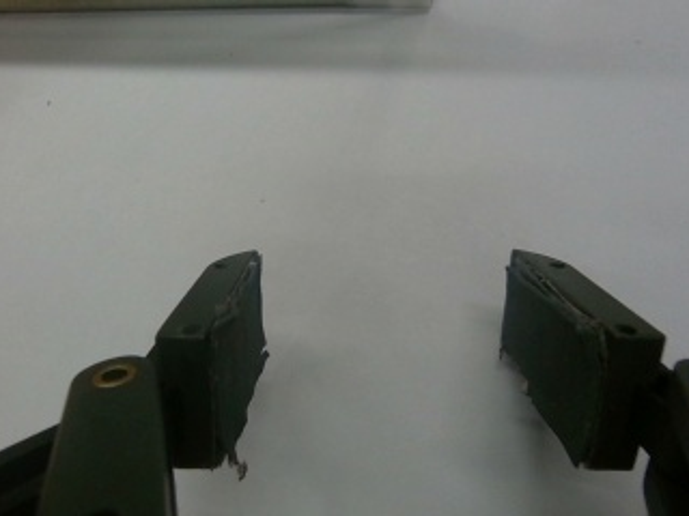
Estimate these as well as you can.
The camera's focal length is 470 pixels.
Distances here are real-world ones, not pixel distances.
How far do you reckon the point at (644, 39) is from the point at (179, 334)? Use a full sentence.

The estimated distance from the point at (179, 334) to the point at (644, 39) is 182 millimeters.

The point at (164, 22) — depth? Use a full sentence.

From the lens, the point at (164, 22) is about 220 millimeters away.

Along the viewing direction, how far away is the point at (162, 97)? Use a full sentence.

Seen from the camera, the point at (162, 97) lies at a depth of 188 millimeters.

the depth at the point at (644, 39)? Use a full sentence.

The point at (644, 39) lies at roughly 162 millimeters from the camera.

